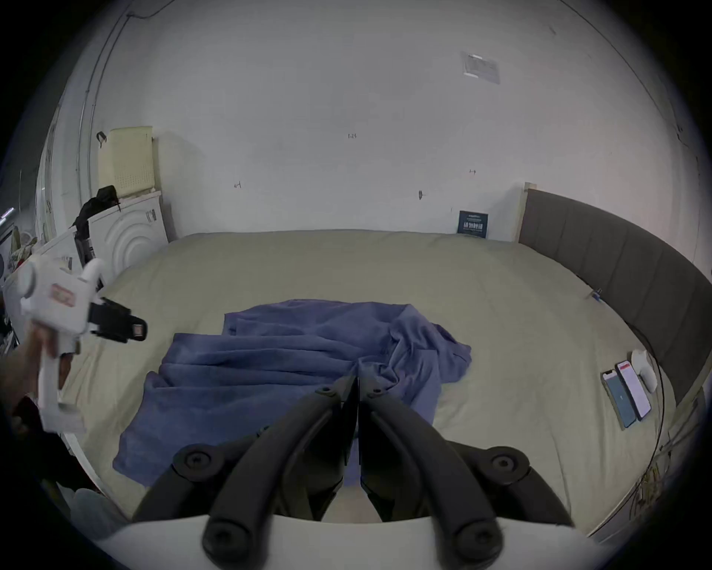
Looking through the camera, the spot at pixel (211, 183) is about 96 centimeters away.
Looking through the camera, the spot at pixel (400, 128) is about 80 centimeters away.
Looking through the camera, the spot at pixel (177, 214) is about 104 centimeters away.
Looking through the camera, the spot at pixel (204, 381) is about 22 centimeters away.
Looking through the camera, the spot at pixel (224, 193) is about 99 centimeters away.
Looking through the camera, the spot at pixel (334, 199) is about 99 centimeters away.
